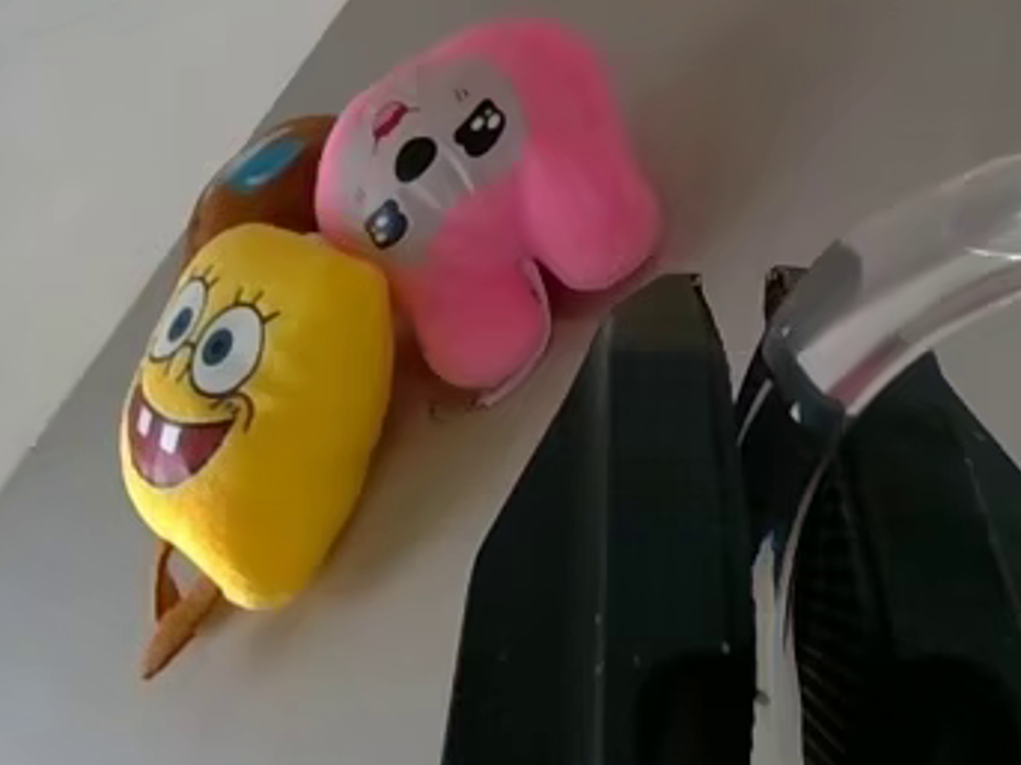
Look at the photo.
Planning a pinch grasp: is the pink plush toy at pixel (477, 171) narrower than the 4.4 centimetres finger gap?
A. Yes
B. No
B
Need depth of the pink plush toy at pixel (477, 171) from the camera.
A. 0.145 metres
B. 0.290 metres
B
